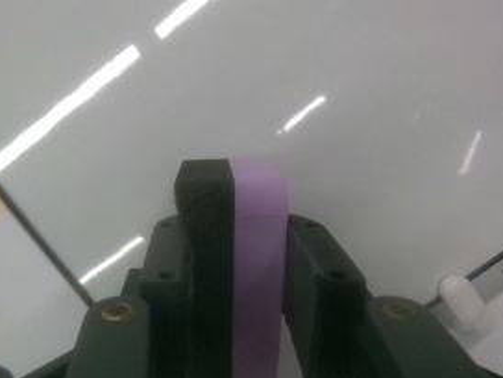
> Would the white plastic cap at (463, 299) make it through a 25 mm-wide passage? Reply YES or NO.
YES
